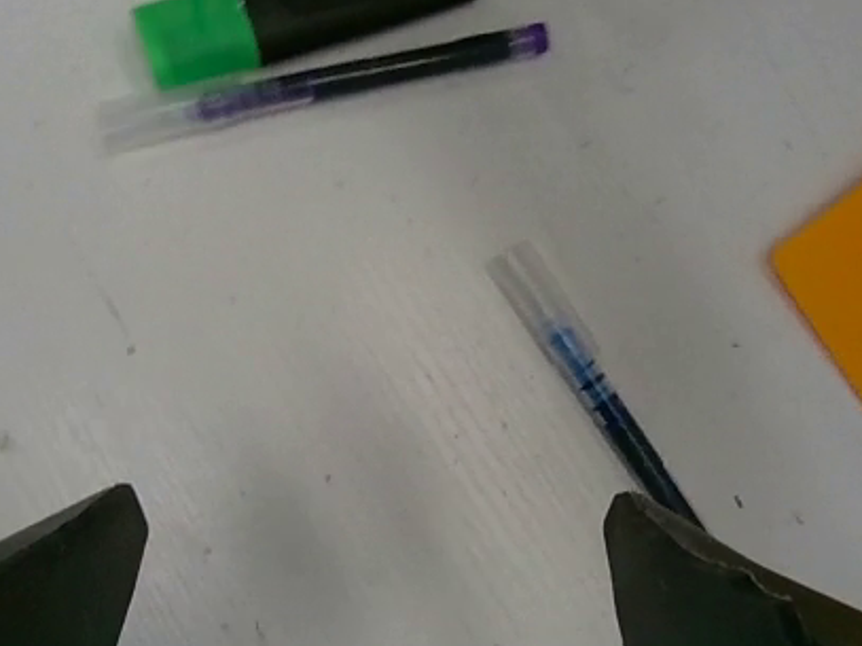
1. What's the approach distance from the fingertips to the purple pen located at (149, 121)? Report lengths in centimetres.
That'd be 15.0 centimetres.
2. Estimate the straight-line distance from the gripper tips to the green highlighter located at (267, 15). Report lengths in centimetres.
Approximately 17.0 centimetres.
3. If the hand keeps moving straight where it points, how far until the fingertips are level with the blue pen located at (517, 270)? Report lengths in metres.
That'd be 0.122 metres.
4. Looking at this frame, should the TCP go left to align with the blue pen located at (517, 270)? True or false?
False.
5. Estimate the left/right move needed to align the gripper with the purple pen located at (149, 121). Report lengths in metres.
Approximately 0.075 metres left.
